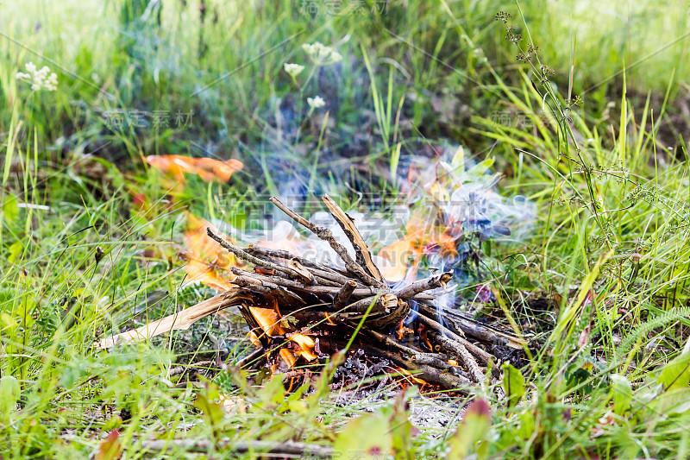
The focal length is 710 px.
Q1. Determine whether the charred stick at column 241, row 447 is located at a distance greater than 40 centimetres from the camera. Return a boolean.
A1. True

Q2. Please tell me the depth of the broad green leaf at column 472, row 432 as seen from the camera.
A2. It's roughly 70.2 centimetres from the lens.

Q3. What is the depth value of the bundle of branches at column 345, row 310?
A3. About 93.3 centimetres from the camera.

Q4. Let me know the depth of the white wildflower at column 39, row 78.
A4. Close to 131.9 centimetres.

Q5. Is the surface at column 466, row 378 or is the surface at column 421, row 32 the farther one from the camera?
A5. The surface at column 421, row 32, I'd say.

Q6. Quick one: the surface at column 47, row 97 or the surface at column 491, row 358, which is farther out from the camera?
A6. The surface at column 47, row 97 is more distant.

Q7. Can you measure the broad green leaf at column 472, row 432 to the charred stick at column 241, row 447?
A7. Looks like 23.6 centimetres.

